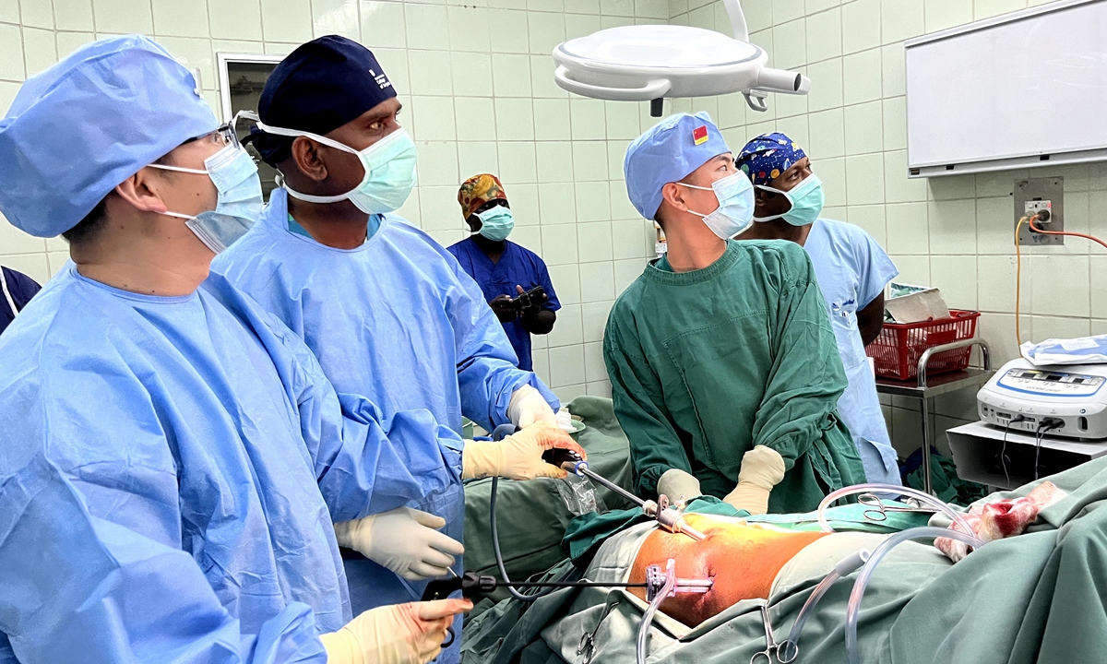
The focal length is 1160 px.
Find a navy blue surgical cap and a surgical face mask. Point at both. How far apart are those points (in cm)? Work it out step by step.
Navy blue surgical cap: pixel (319, 92), depth ~ 160.8 cm
Surgical face mask: pixel (374, 164), depth ~ 164.8 cm
Difference across the image ~ 11.7 cm
Depth difference = 164.8 - 160.8 = 4.0 cm
Straight-line distance = sqrt(difference across the image**2 + depth difference**2) = sqrt(11.7**2 + 4.0**2) = 12.4 cm
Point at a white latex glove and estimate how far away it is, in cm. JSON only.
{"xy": [402, 542], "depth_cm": 150.1}
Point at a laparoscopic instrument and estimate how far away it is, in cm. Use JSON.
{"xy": [652, 586], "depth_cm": 147.0}
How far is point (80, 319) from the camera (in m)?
1.18
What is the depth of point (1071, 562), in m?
1.06
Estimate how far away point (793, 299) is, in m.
1.91
